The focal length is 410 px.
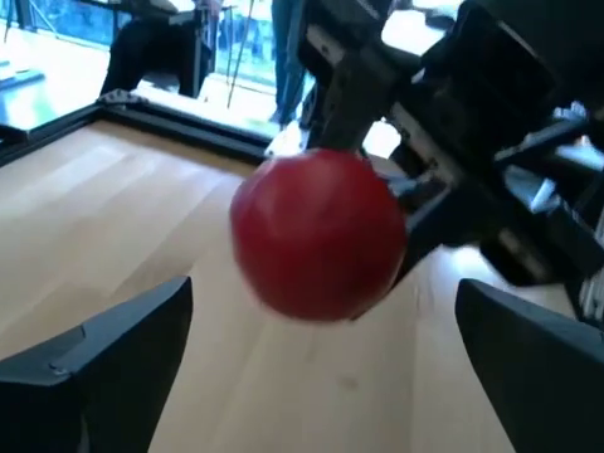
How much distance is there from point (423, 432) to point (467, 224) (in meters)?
0.218

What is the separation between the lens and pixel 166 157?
598 mm

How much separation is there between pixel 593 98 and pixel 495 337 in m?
0.103

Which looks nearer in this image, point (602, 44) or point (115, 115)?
point (602, 44)

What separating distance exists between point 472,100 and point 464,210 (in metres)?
0.048

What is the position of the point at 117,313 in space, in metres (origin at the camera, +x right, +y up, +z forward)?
(-0.039, -0.018, 0.083)

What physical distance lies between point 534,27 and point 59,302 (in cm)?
38.7

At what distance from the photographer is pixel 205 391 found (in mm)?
314

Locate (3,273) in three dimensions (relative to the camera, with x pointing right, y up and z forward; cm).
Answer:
(-27.8, -4.4, 36.4)

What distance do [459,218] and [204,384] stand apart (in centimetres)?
23.9

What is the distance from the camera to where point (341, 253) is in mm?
119

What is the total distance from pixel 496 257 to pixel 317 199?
5.38 inches

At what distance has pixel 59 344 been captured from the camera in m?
0.070

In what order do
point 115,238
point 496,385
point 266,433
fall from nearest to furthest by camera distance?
point 496,385 < point 266,433 < point 115,238

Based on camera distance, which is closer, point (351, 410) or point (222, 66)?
point (351, 410)

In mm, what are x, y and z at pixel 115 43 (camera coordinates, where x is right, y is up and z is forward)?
(-884, 866, 1888)

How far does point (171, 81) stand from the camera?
6.628 ft

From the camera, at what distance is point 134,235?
0.443m

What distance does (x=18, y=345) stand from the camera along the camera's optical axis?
12.27 inches

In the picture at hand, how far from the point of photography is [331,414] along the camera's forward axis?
321 mm

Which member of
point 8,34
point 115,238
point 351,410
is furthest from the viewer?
point 8,34

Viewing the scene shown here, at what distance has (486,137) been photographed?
18.2cm

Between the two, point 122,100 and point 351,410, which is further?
point 122,100
